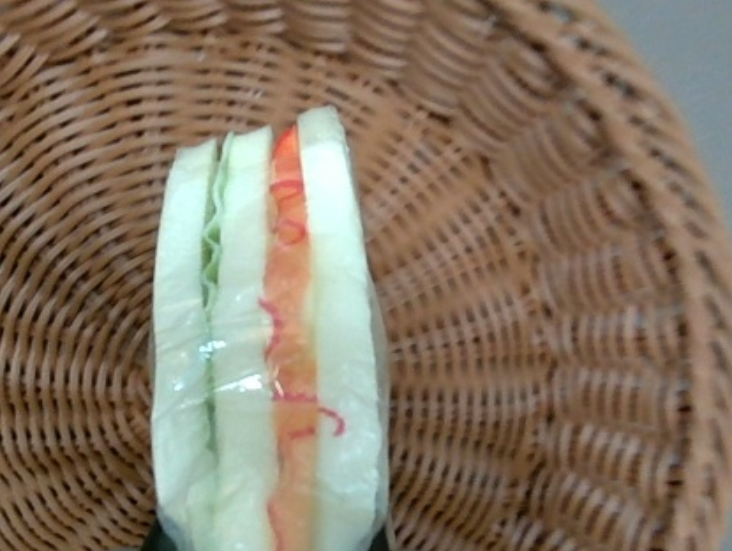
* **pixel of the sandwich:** x=268, y=433
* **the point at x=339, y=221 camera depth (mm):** 150
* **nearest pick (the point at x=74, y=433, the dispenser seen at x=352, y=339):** No dispenser visible
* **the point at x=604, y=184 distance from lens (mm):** 186
